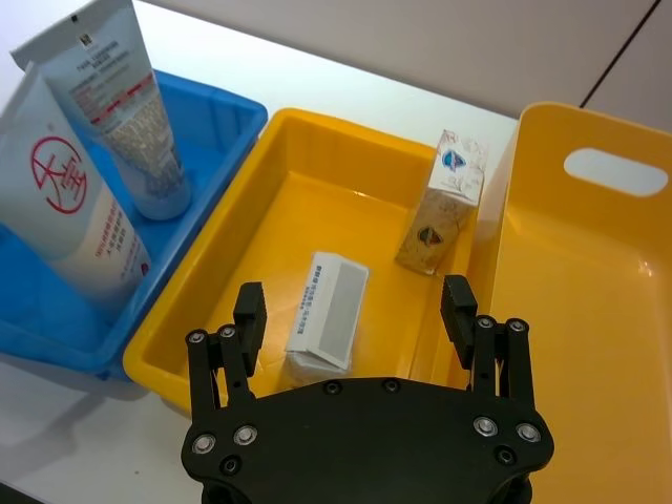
### Tell me how wide the tan box at x=433, y=223 is. Answer in a sentence.
It's about 0.031m across.

### What's the real length of the tan box at x=433, y=223, longest dimension? Tell me briefly.
Maybe 0.111m.

### Let me know the depth of the tan box at x=433, y=223. Tell me briefly.
Somewhere near 0.290m.

